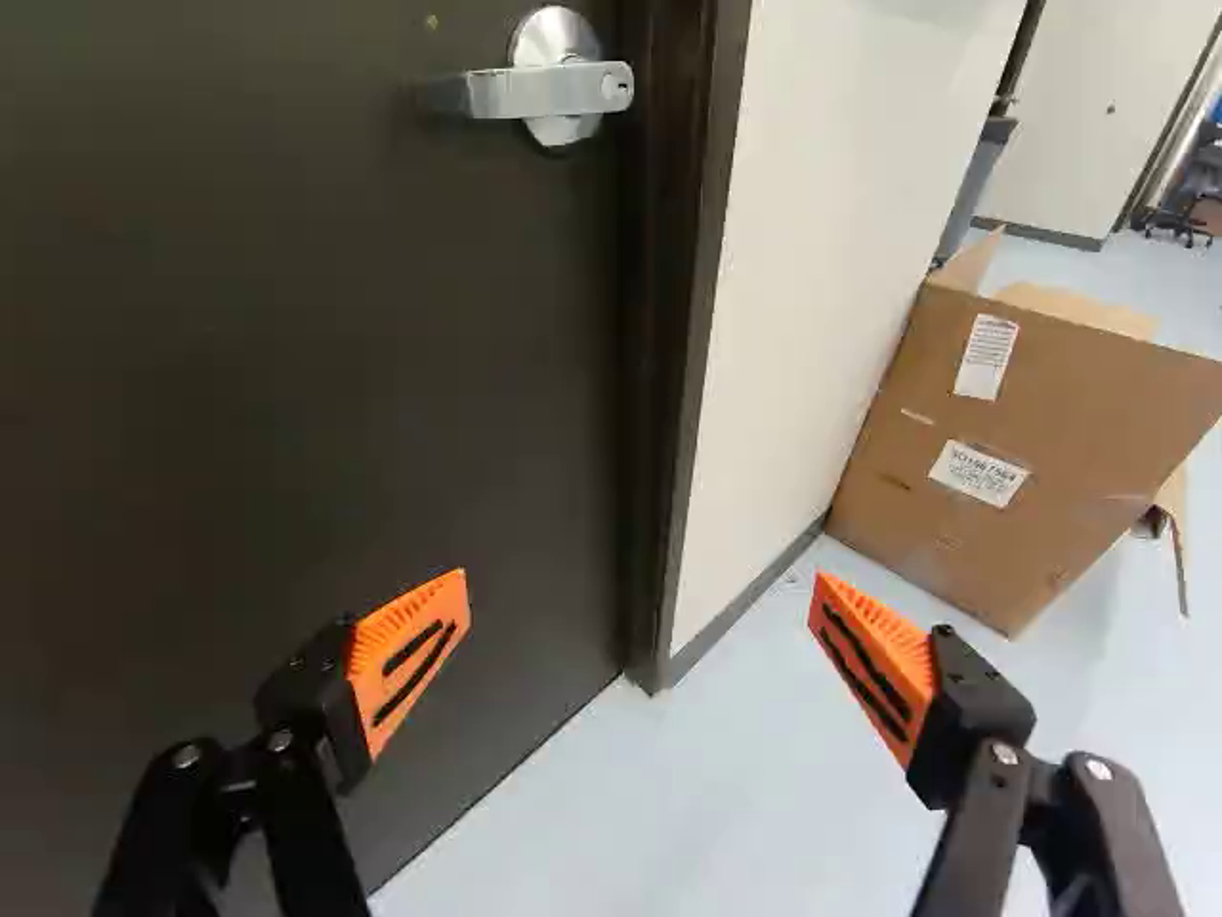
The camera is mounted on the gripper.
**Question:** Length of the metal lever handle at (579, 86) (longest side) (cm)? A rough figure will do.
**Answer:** 14 centimeters

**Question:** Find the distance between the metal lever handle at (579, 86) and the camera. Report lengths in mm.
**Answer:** 278 millimeters

